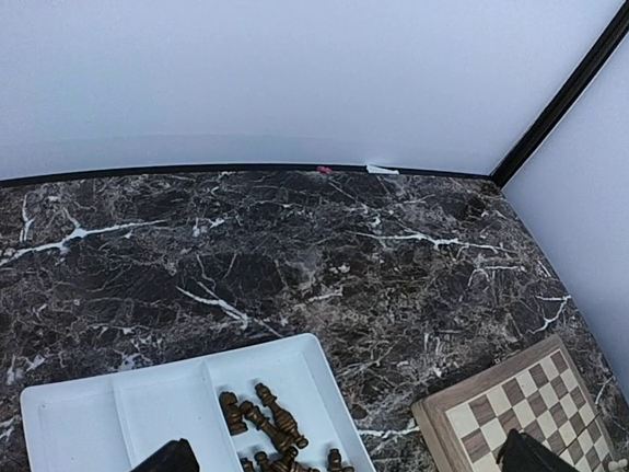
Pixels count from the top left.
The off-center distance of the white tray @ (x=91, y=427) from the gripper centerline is 20.4 cm to the left.
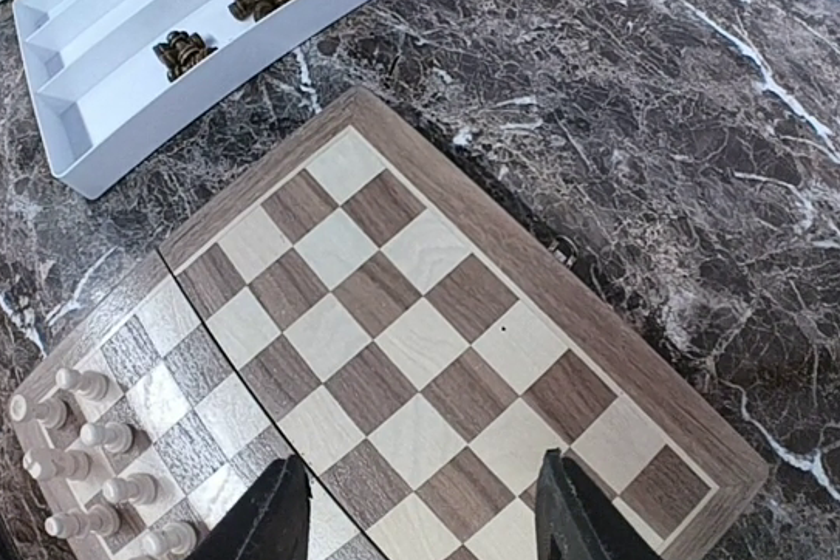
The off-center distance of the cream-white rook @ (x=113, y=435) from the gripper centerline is 14.6 cm to the left.
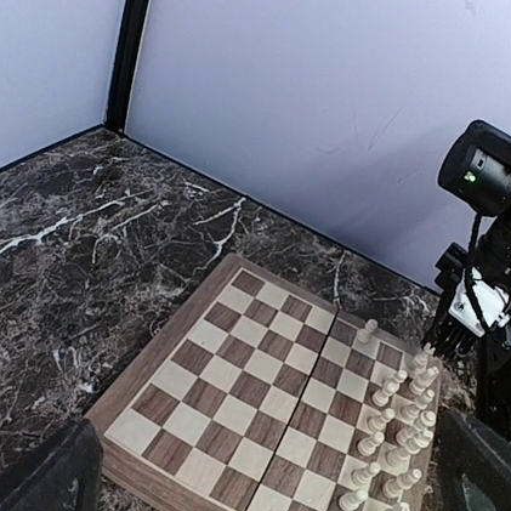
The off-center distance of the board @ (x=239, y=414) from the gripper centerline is 2.1 cm to the left.
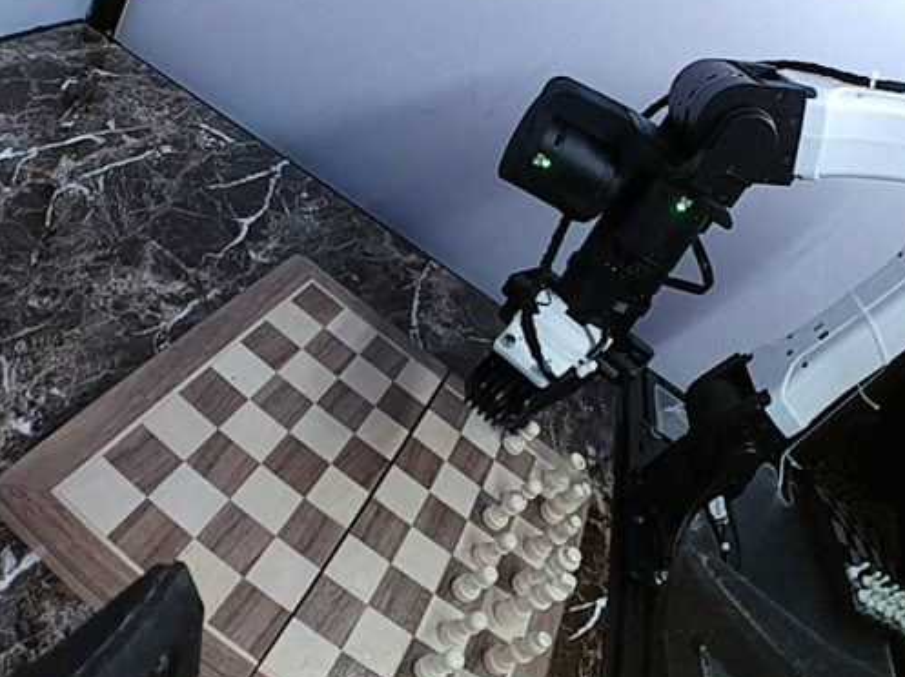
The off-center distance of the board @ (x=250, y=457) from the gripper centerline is 9.4 cm to the left.
